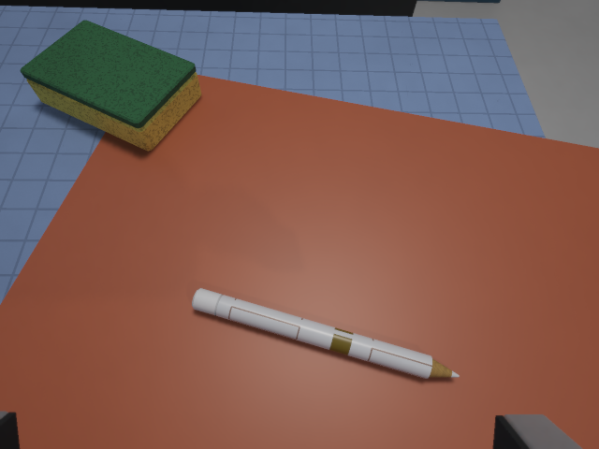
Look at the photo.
[request] Is the sponge at (114, 83) higher or lower than the gripper's aim point in the wrist camera, and by what distance? Reply in plain English.
[reply] Approximately 4.4 inches up.
[request] Range to the point at (408, 268)? Reply in plain English.
[reply] I'd estimate 8.6 inches.
[request] Is 2 inches more than the distance from the fingertips to the pen at (320, 335)?
[reply] No.
[request] Checking alignment with the sponge at (114, 83): does the arm go left or right? Reply in plain English.
[reply] Left for the sponge at (114, 83).
